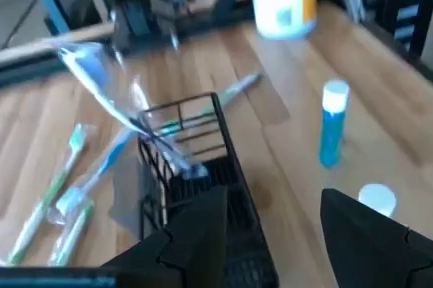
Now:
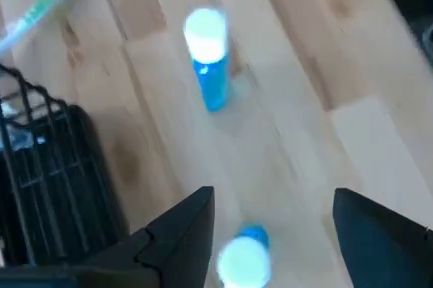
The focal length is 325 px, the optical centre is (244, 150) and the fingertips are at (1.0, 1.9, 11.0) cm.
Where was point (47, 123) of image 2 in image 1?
[212, 164]
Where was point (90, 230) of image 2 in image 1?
[234, 239]
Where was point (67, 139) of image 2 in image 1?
[224, 174]
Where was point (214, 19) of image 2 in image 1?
[339, 86]
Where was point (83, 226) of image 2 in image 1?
[231, 236]
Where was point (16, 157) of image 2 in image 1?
[186, 184]
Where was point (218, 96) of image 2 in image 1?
[333, 149]
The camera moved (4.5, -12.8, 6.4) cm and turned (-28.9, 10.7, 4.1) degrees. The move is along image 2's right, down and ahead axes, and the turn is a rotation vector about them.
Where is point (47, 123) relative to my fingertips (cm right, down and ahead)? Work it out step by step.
Match in image 1: (212, 164)
Lens distortion: small
Without the rotation = (212, 164) rotated by (28.9, -10.7, -4.1) degrees = (135, -10)
Disparity in y = -10 - 123 = -133 px
Pixels from centre = -10 - 150 = -160 px
Depth = (focal length × move down - pixels from centre × move ahead) / disparity = (325 × (-12.8) - (-160) × 6.4) / (-133) = (-4160 - (-1024)) / (-133) = -3136 / (-133) = 23.6 cm
Right of the camera = (x - centre x) × depth / focal length = (47 - 244) × 23.6 / 325 = -14.3 cm
Down from the camera = (y - centre y) × depth / focal length = (123 - 150) × 23.6 / 325 = -2.0 cm
Offset = (right, down, depth) - fingertips = (-14.3, -2.0, 23.6) - (1.0, 1.9, 11.0) = (-15.3, -3.9, 12.6) cm
Is that point where the fingertips would close? no
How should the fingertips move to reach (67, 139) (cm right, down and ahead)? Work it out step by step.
Match in image 1: (224, 174)
Lens distortion: small
Without the rotation = (224, 174) rotated by (28.9, -10.7, -4.1) degrees = (151, 2)
Disparity in y = 2 - 139 = -137 px
Pixels from centre = 2 - 150 = -148 px
Depth = (focal length × move down - pixels from centre × move ahead) / disparity = (325 × (-12.8) - (-148) × 6.4) / (-137) = (-4160 - (-947.2)) / (-137) = -3212.8 / (-137) = 23.5 cm
Right of the camera = (x - centre x) × depth / focal length = (67 - 244) × 23.5 / 325 = -12.8 cm
Down from the camera = (y - centre y) × depth / focal length = (139 - 150) × 23.5 / 325 = -0.8 cm
Offset = (right, down, depth) - fingertips = (-12.8, -0.8, 23.5) - (1.0, 1.9, 11.0) = (-13.8, -2.7, 12.5) cm
Is that point where the fingertips would close? no
